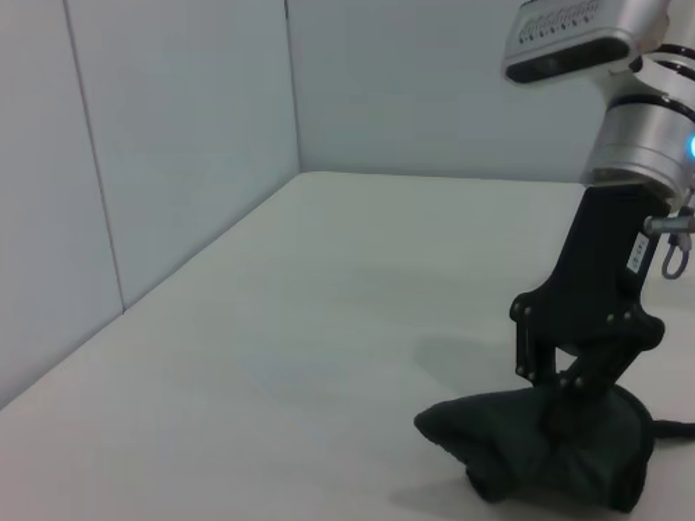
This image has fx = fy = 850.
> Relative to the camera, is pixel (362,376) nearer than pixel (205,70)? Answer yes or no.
yes
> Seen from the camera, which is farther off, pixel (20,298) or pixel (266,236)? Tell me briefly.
It's pixel (266,236).
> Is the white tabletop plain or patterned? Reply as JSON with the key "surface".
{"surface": "plain"}
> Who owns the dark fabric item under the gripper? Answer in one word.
Unknown
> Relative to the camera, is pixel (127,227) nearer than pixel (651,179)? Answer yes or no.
no
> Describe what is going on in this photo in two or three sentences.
A silver and black robot arm reaches down from the upper right, with its black gripper on a dark, crumpled piece of fabric. The fabric rests on a plain white surface. Pale panelled walls stand behind and to the left.
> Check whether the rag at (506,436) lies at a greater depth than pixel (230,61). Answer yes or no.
no
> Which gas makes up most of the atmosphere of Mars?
Carbon dioxide
